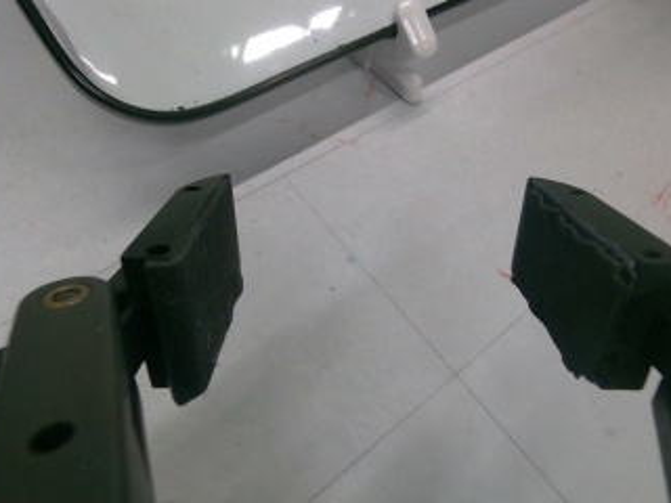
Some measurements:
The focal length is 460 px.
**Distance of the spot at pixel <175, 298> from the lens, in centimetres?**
8

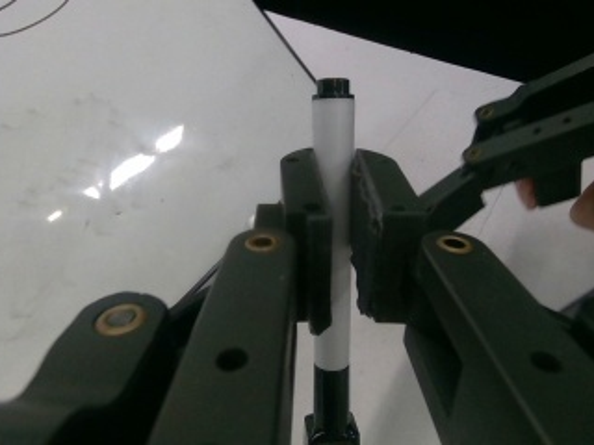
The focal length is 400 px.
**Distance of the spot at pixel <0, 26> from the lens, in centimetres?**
18

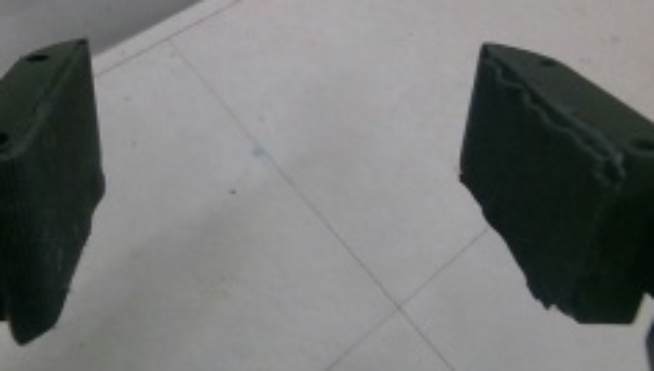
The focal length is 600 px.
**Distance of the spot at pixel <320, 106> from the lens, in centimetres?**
16

